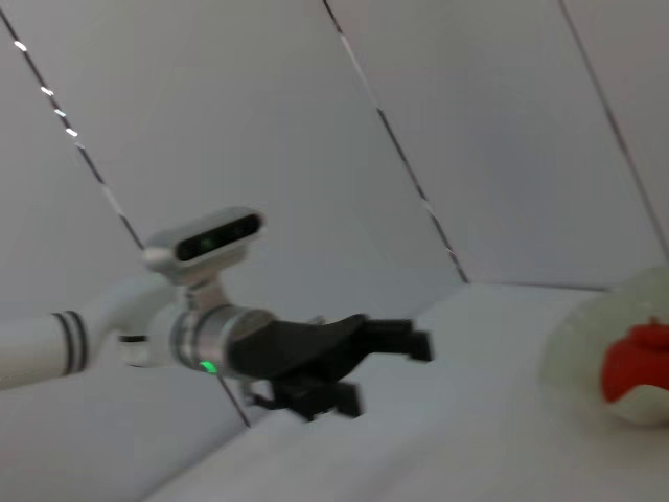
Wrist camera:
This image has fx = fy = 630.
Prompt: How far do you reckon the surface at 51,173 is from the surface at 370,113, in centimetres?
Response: Taking depth into account, the surface at 51,173 and the surface at 370,113 are 44.7 cm apart.

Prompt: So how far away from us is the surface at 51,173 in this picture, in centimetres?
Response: The surface at 51,173 is at a depth of 78.7 cm.

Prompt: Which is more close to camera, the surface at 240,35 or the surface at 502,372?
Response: When the surface at 240,35 and the surface at 502,372 are compared by distance to the camera, the closer is the surface at 502,372.

